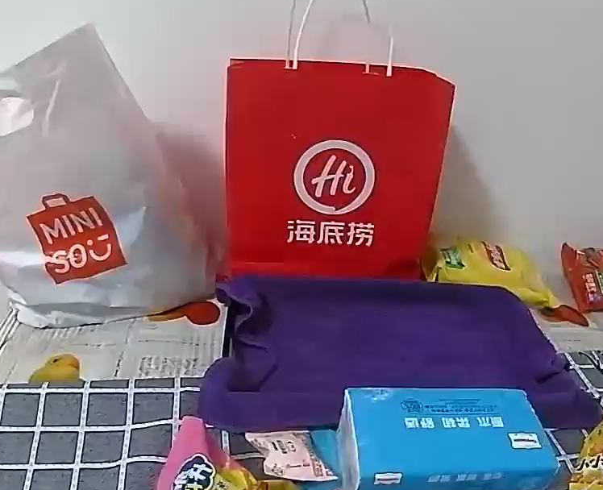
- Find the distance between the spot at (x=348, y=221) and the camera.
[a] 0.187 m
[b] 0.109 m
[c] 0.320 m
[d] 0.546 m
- [d] 0.546 m
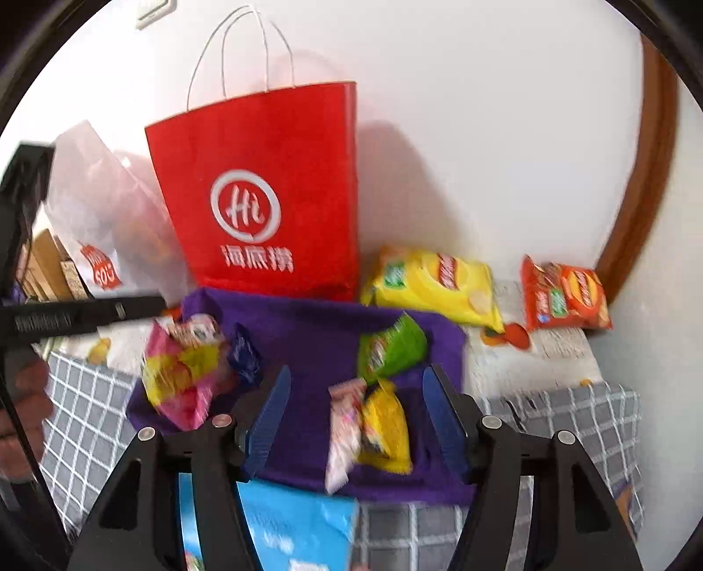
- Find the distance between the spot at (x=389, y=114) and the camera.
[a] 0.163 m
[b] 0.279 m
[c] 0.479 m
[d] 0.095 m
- [b] 0.279 m
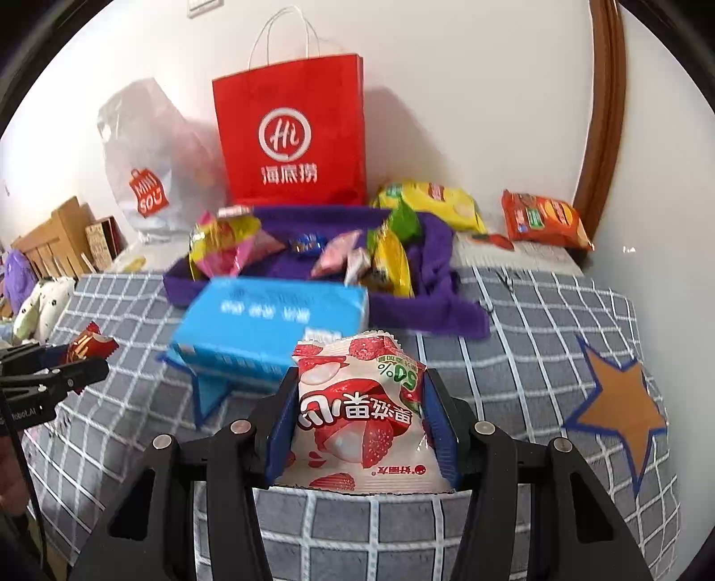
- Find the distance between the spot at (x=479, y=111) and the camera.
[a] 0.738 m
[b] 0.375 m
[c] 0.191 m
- [b] 0.375 m
